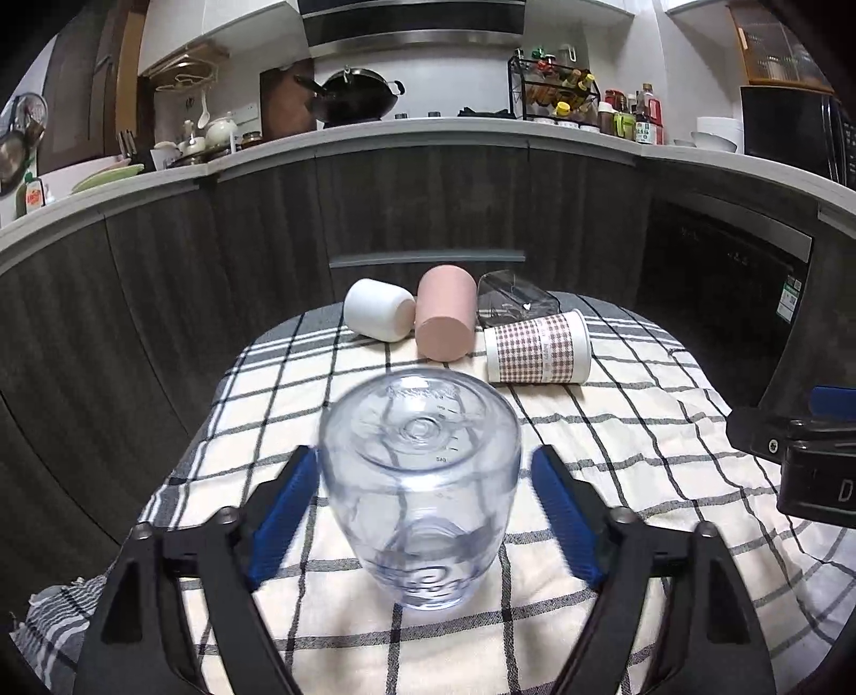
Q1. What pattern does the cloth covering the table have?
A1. Dark checked lines on white

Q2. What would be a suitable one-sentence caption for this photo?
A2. A robotic gripper holds a clear cup over a cloth-covered table in a kitchen.

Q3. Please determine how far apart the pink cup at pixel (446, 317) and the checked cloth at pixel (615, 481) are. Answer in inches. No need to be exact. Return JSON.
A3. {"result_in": 8}

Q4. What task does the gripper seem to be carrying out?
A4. Picking up or placing a cup

